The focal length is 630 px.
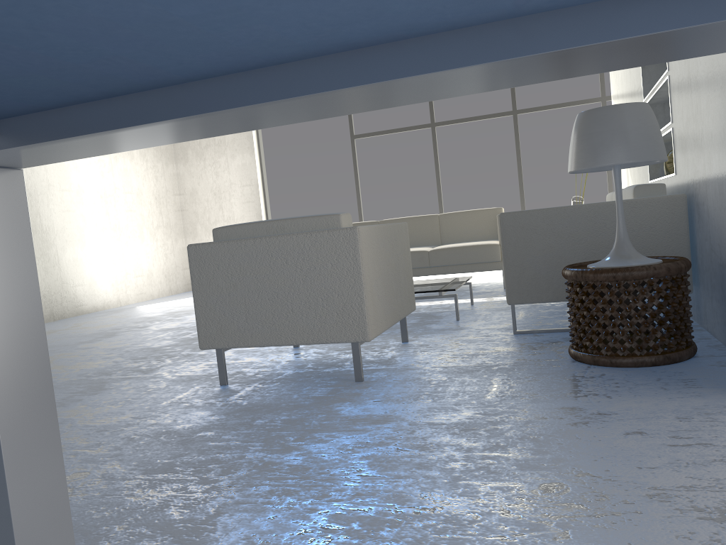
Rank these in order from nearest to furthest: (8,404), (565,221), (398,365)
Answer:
(8,404) → (398,365) → (565,221)

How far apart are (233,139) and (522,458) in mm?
7308

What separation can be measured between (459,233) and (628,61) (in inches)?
198

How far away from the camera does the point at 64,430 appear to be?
217 cm

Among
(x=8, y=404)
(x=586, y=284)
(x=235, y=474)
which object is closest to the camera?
(x=8, y=404)

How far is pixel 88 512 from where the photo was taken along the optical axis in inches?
56.9

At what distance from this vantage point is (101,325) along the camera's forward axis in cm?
541

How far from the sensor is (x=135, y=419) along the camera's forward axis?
2209 millimetres

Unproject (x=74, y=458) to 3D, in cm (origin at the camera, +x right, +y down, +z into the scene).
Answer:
(-84, 55, 184)

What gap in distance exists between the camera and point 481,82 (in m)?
0.66

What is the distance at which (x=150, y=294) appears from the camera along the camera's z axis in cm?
774

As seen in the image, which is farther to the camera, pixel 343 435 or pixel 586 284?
pixel 586 284

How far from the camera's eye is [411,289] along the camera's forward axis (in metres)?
3.06

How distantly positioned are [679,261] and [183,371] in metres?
2.18

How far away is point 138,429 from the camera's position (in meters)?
2.08

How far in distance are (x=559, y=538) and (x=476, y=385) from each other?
1.08 metres

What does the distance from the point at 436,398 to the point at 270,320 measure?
2.52 feet

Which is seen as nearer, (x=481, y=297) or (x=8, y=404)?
(x=8, y=404)

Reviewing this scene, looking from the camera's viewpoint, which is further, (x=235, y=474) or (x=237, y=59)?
(x=235, y=474)

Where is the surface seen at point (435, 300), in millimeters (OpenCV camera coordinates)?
(543, 209, 4702)

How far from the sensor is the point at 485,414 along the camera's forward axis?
73.0 inches

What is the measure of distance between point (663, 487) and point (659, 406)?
55 centimetres

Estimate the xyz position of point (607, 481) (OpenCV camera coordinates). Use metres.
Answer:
(0.51, 0.44, 1.32)
